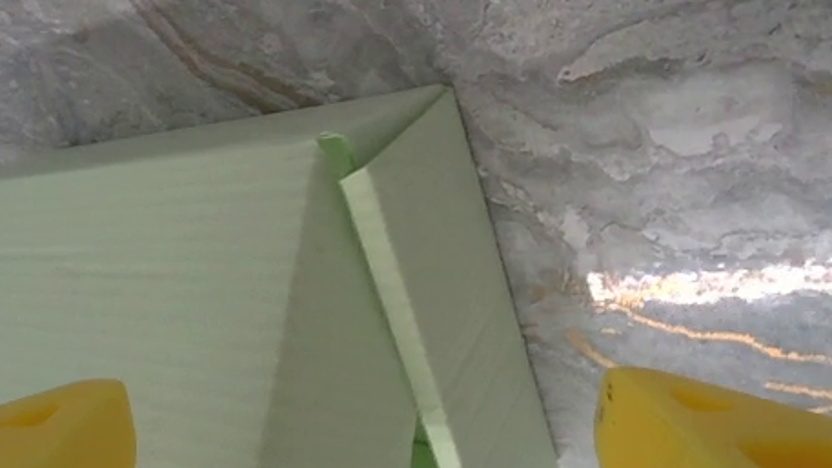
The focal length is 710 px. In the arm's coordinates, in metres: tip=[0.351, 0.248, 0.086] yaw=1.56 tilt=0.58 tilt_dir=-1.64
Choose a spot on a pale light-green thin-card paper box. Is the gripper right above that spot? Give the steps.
Pale light-green thin-card paper box: pixel (286, 281)
Spot straight below the gripper: (545, 189)
Offset right in the image ~ -0.022 m
Offset up in the image ~ 0.005 m (measured in the arm's xy plane; from this camera angle, the point appears below the landing spot)
Image right, in the arm's axes = (cos(yaw), sin(yaw)) = (cos(1.56), sin(1.56)) = (0.011, 1.000)
Image up, in the arm's axes = (-sin(yaw), cos(yaw)) = (-1.000, 0.011)
Move = offset right * image right + offset up * image up = -0.022 * (0.011, 1.000) + 0.005 * (-1.000, 0.011) = (-0.005, -0.022) m
Target = tip + move = (0.351, 0.248) + (-0.005, -0.022) = (0.346, 0.226) m
Length of the move = sqrt((-0.005)**2 + (-0.022)**2) = 0.023 m
Lined up (within 0.02 m)? 0.023 >= 0.02, so no
